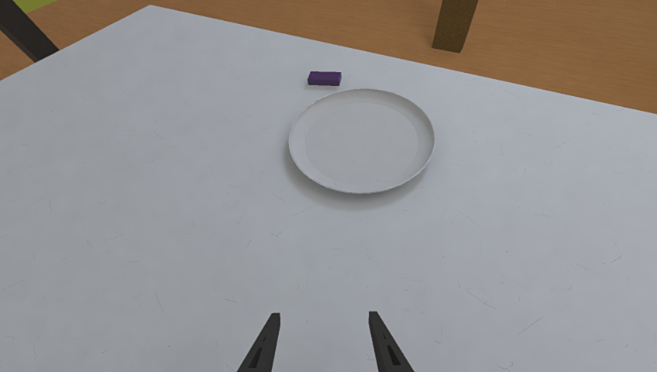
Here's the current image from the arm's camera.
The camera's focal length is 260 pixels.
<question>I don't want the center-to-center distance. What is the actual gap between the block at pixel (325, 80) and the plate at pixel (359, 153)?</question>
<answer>approximately 2.4 centimetres</answer>
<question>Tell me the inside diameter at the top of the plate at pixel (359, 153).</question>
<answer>approximately 14.1 centimetres</answer>
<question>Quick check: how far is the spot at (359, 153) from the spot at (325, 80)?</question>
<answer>approximately 12.1 centimetres</answer>
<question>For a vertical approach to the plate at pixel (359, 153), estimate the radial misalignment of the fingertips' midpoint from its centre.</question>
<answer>approximately 17.3 centimetres</answer>
